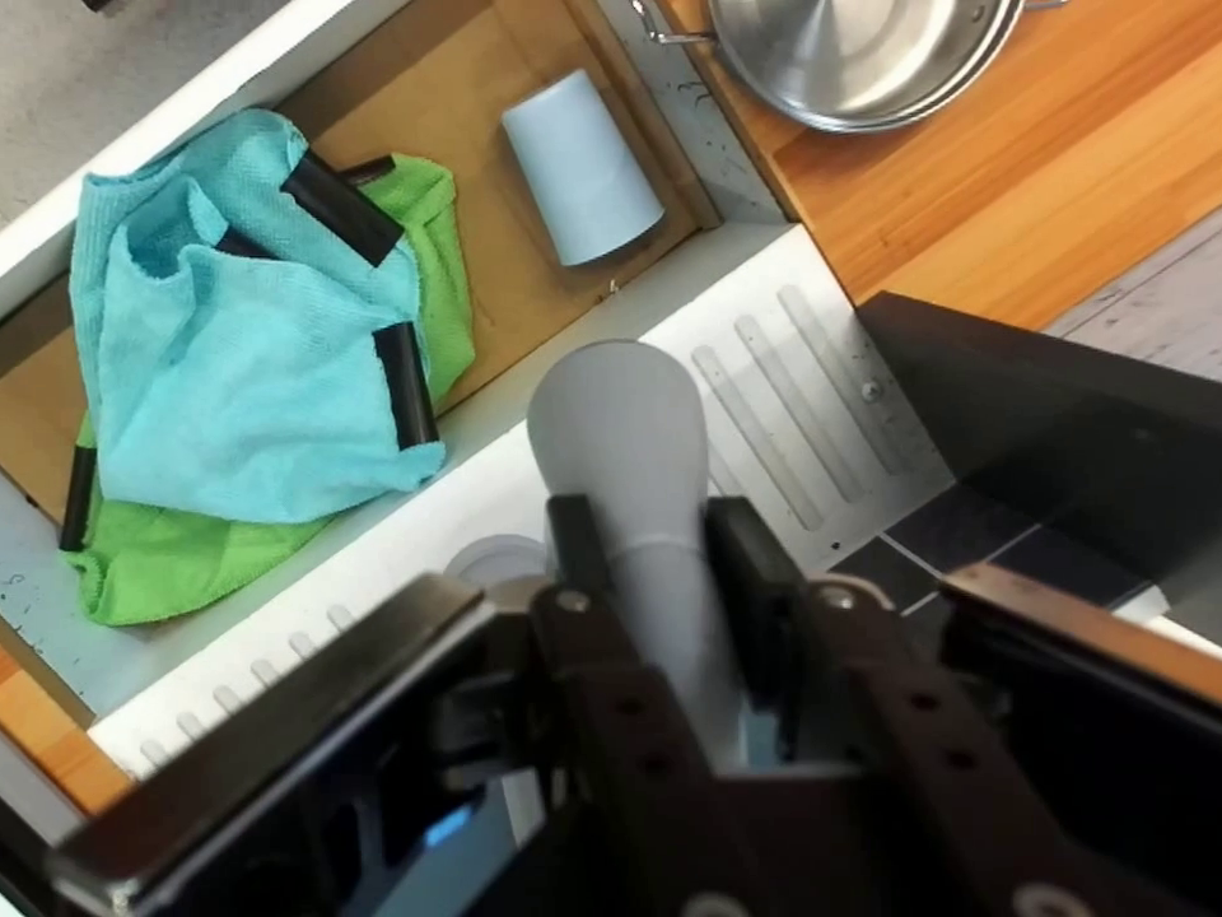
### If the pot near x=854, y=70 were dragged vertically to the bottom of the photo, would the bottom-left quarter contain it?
no

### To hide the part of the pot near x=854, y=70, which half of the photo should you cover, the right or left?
right

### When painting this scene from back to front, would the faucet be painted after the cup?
yes

